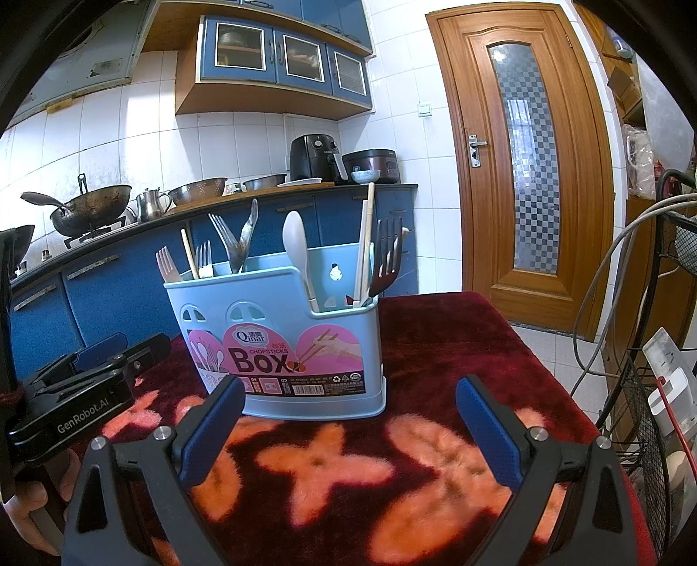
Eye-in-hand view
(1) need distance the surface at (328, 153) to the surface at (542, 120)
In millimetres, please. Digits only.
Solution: 1122
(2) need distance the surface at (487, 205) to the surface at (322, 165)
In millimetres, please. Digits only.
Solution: 872
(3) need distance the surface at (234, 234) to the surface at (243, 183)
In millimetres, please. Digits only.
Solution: 519
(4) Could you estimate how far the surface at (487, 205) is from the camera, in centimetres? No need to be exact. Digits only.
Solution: 122
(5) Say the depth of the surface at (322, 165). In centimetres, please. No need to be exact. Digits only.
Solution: 113
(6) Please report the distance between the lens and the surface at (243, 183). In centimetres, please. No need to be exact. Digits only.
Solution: 107
